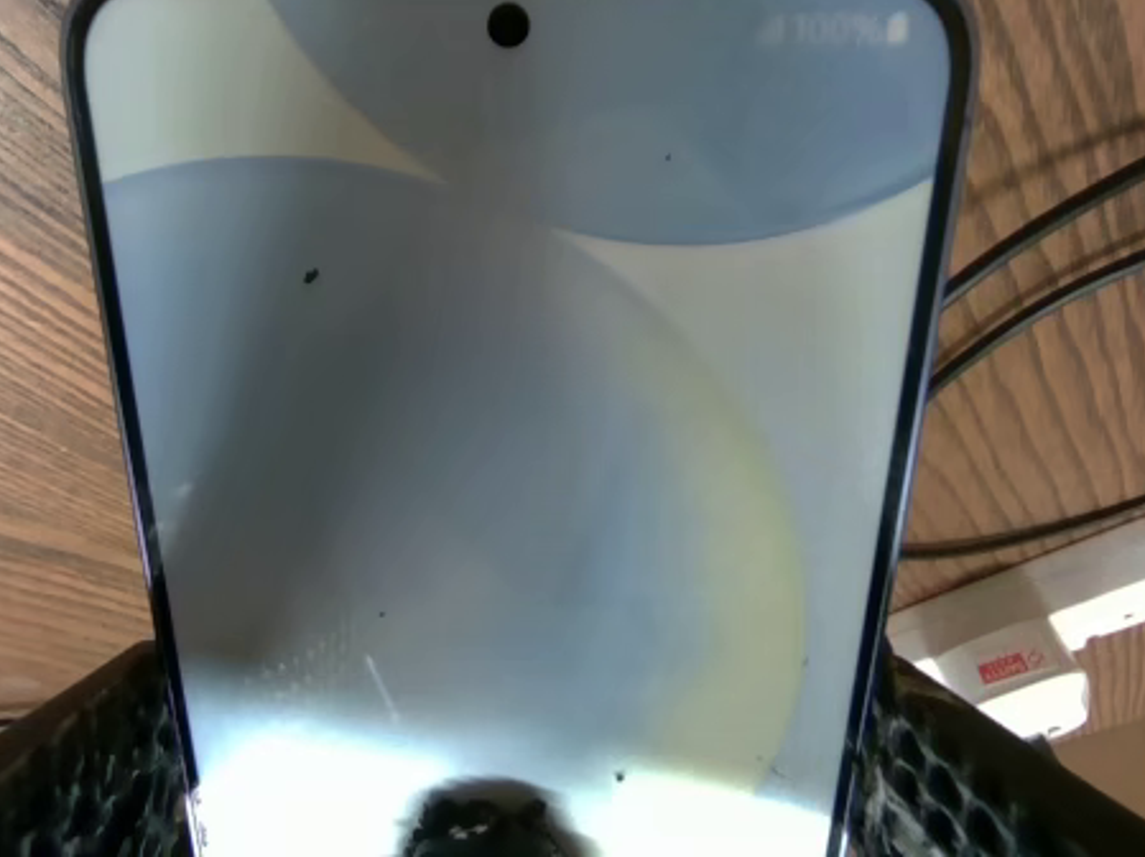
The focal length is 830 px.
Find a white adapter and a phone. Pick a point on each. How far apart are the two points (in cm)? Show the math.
White adapter: pixel (993, 636), depth ≈ 33.5 cm
Phone: pixel (521, 202), depth ≈ 6.8 cm
Offset in the image plane ≈ 21.9 cm
Depth offset = 33.5 - 6.8 = 26.7 cm
Distance = √(offset in the image plane² + depth offset²) = √(21.9² + 26.7²) = 34.5 cm
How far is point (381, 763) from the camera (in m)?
0.090
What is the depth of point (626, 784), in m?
0.090
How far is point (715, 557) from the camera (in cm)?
7.9
